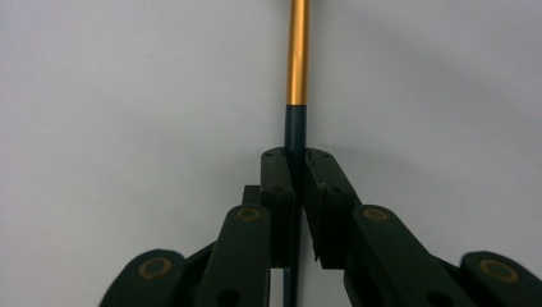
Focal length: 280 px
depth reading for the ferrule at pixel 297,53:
0.086m
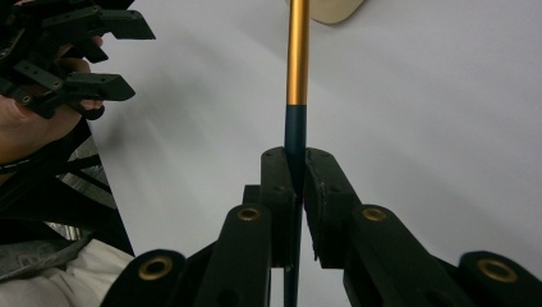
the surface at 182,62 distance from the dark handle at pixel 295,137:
0.310m
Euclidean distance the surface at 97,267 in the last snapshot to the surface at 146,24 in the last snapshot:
0.348m
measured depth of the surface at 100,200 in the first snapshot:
0.116m
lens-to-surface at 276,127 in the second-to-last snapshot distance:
0.102m
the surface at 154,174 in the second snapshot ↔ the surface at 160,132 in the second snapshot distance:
0.051m
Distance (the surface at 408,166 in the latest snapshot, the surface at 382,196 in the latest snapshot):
0.026m
